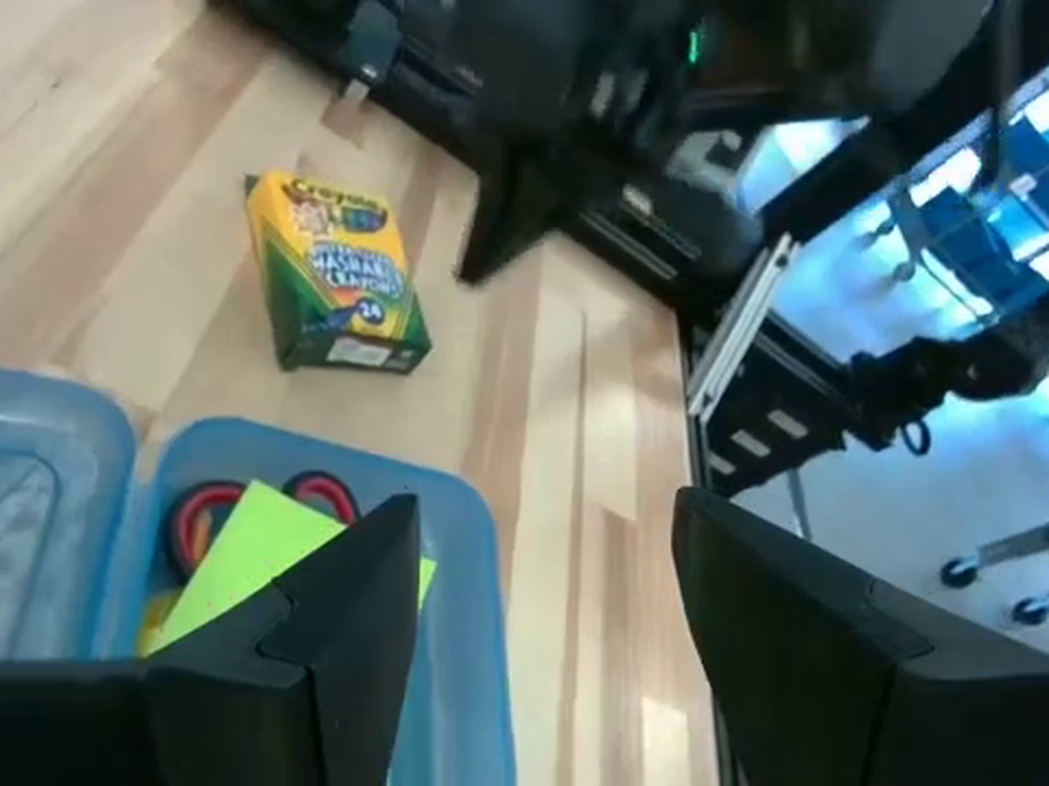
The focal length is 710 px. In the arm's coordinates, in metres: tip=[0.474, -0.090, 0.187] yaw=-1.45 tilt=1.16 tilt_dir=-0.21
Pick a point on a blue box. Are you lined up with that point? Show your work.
Blue box: at (470, 634)
Going straight down, the gripper lands at: (170, 762)
Gap right in the image ≈ 0.116 m
Gap up in the image ≈ 0.069 m
Image right, in the arm's axes = (cos(yaw), sin(yaw)) = (cos(-1.45), sin(-1.45)) = (0.121, -0.993)
Image up, in the arm's axes = (-sin(yaw), cos(yaw)) = (0.993, 0.121)
Move = gap right × image right + gap up × image up = 0.116 × (0.121, -0.993) + 0.069 × (0.993, 0.121) = (0.083, -0.107) m
New position = tip + move = (0.474, -0.090) + (0.083, -0.107) = (0.557, -0.197) m
Distance to move = √(0.083² + (-0.107)²) = 0.135 m
Lined up (within 0.02 m)? 0.135 ≥ 0.02, so no
